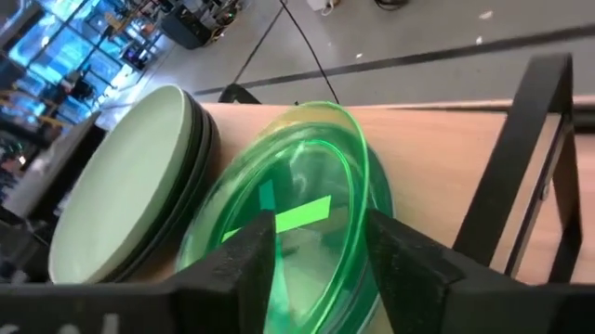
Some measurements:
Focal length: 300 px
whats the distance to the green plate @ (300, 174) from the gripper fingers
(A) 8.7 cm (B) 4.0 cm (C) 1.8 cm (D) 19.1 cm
A
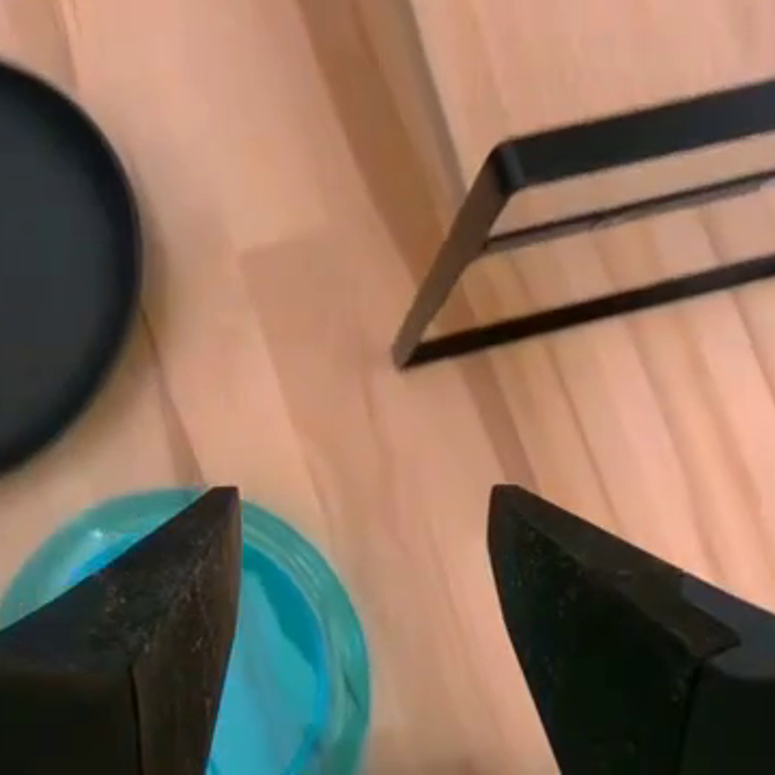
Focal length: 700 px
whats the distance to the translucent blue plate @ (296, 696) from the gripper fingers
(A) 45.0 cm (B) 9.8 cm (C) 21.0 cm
C
